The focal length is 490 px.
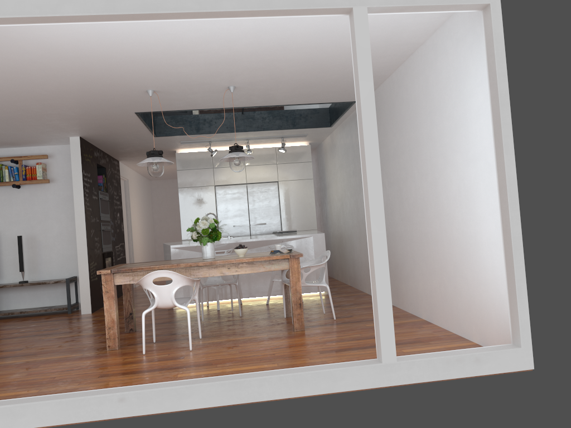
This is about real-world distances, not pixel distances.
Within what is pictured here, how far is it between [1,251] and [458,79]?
6792 mm

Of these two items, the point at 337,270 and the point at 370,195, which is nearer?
the point at 370,195

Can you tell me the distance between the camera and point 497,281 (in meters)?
3.40

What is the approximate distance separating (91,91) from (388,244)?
359cm

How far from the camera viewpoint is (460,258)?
3.93m

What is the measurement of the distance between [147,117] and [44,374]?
12.5 feet

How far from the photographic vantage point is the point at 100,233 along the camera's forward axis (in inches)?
303

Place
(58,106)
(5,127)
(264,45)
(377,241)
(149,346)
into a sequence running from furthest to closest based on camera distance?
(5,127), (58,106), (149,346), (264,45), (377,241)

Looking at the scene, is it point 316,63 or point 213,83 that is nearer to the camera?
point 316,63

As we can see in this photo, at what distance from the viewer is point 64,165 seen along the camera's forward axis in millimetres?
7497

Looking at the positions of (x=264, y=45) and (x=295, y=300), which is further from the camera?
(x=295, y=300)

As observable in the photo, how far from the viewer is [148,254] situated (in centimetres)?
1200

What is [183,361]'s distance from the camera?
3898mm

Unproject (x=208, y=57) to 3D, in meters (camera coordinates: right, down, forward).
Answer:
(-0.67, -1.35, 4.26)

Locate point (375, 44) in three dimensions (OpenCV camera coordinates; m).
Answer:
(0.78, -1.46, 4.26)

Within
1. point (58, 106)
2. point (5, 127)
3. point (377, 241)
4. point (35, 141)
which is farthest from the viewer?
point (35, 141)

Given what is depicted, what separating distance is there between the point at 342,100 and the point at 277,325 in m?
2.87

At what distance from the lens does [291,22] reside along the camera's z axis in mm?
3656

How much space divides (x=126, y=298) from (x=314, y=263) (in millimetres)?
2065

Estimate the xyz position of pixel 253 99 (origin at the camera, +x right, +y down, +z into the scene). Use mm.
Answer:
(-373, -1332, 5746)

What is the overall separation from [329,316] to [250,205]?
384 centimetres

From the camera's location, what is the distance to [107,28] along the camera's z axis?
3514 millimetres

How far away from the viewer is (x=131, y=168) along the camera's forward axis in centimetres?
1058
